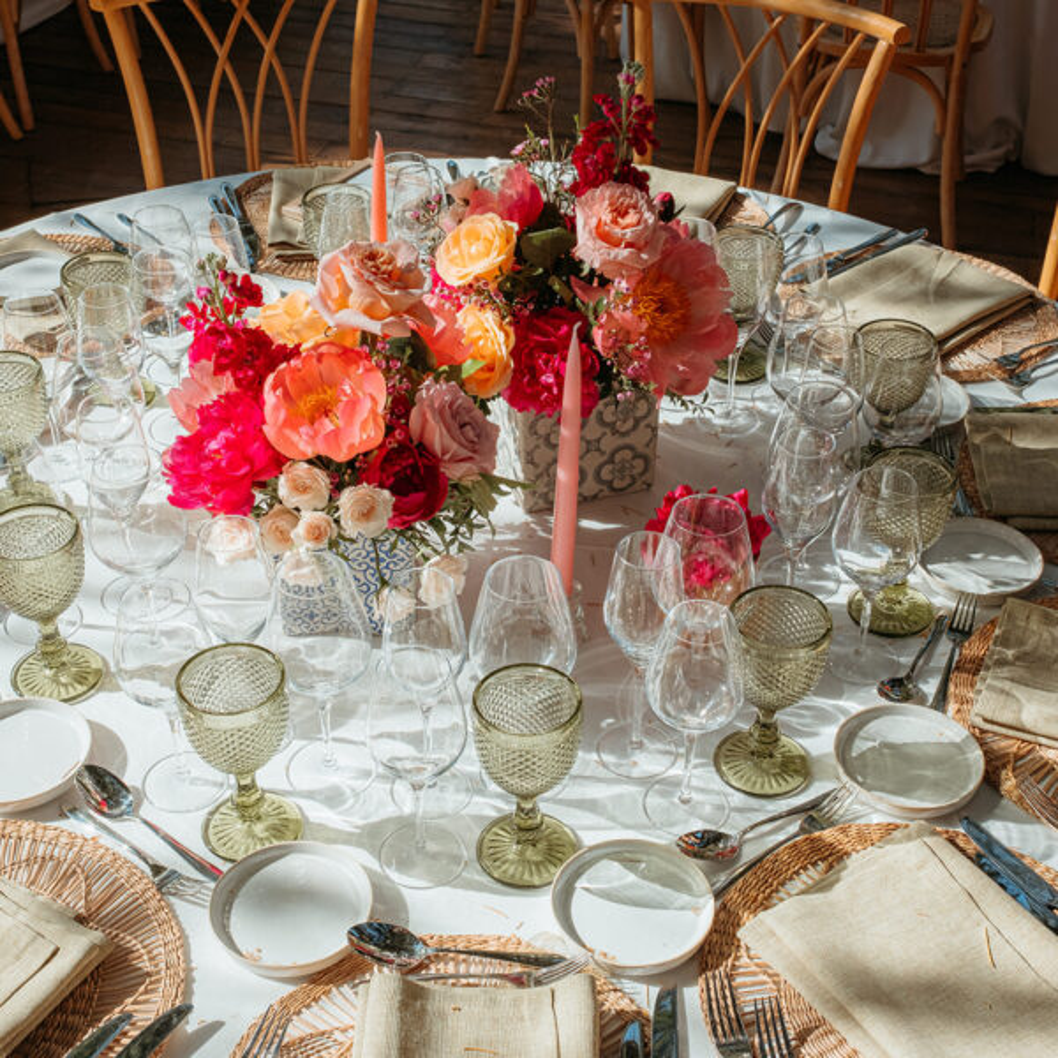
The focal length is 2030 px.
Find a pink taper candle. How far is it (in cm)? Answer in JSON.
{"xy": [566, 469], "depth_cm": 164.4}
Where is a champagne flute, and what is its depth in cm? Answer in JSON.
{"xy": [637, 642], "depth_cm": 161.5}
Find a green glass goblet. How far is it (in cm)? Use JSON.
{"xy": [526, 767], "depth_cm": 145.5}
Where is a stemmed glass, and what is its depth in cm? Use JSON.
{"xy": [321, 665], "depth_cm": 154.2}
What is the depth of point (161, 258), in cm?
194.6
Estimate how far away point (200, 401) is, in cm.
162.6
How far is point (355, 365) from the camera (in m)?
1.553
